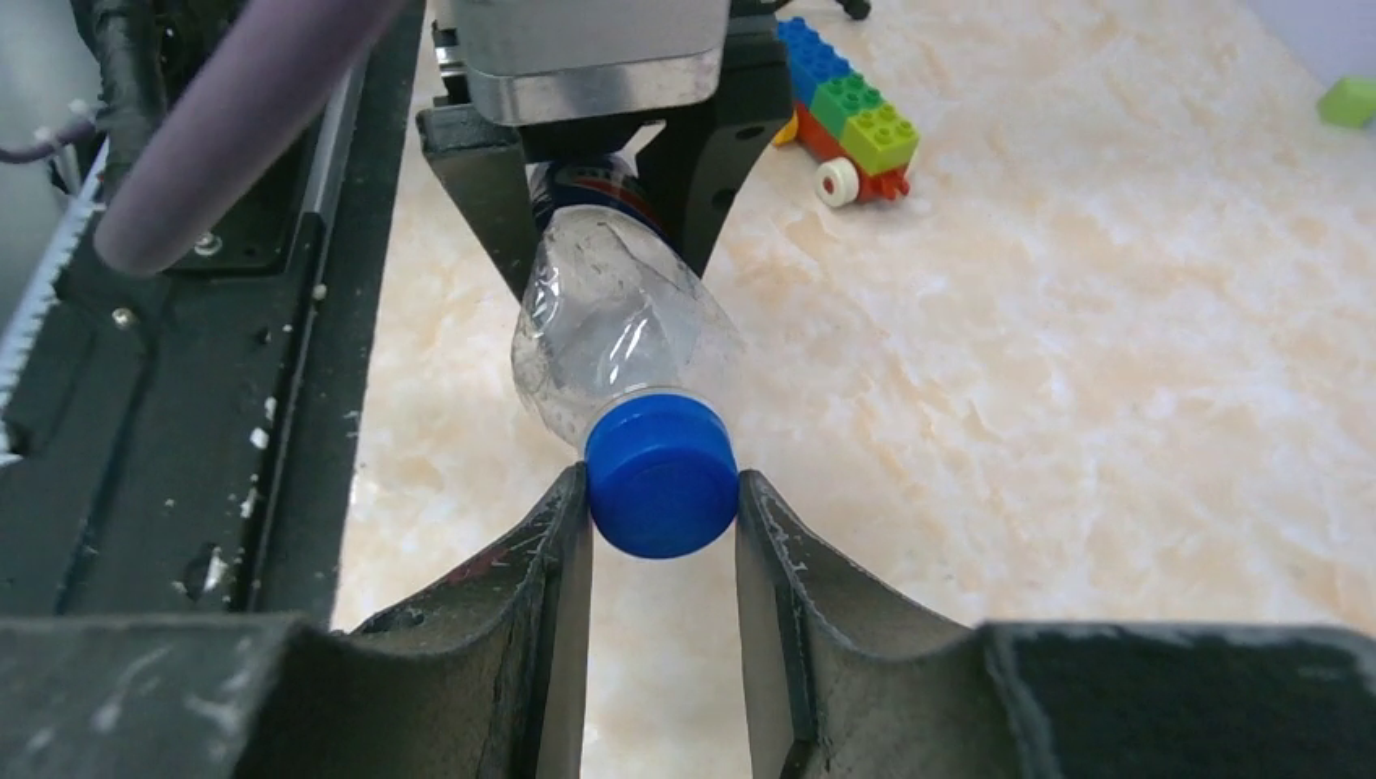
The label near (589,182) and the blue cap near (656,453): distance?
A) 9cm B) 18cm C) 5cm D) 2cm
A)
Quick check: width of the blue cap near (656,453)?
A) 3cm B) 10cm C) 5cm
A)
Depth estimate for the bottle near (628,340), please.
A) 11cm B) 16cm
B)
